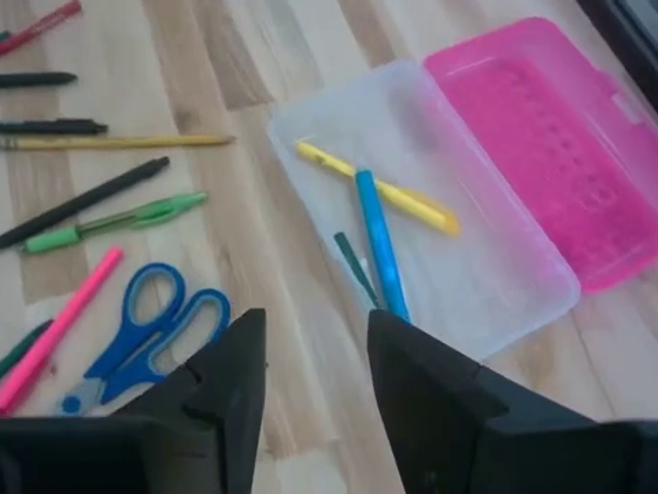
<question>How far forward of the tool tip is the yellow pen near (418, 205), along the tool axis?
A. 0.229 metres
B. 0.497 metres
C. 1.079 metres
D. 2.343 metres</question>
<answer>A. 0.229 metres</answer>
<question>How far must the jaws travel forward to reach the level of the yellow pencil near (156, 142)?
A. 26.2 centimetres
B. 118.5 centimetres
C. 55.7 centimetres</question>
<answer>A. 26.2 centimetres</answer>
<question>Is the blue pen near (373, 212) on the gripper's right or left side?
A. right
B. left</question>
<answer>A. right</answer>
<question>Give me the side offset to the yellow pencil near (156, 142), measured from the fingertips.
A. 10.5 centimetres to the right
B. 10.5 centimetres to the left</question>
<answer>B. 10.5 centimetres to the left</answer>
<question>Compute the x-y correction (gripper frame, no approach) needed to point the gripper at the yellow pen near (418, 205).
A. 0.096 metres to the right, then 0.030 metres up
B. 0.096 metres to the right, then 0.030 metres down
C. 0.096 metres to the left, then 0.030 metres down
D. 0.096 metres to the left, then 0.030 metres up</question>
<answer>B. 0.096 metres to the right, then 0.030 metres down</answer>
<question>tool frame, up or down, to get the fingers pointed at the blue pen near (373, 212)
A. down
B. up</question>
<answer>A. down</answer>
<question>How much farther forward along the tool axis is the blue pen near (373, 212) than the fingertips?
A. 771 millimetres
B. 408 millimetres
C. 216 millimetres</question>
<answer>C. 216 millimetres</answer>
